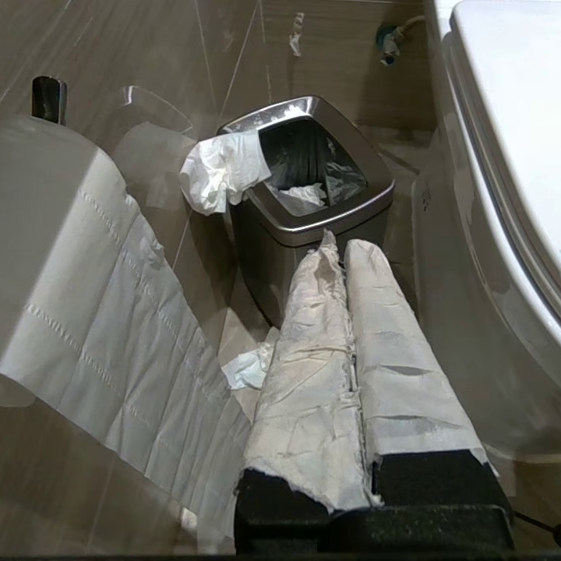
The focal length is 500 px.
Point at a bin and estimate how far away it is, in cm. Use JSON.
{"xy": [308, 227], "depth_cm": 56.3}
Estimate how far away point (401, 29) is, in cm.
87.7
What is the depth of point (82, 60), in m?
0.341
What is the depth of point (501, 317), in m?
0.425
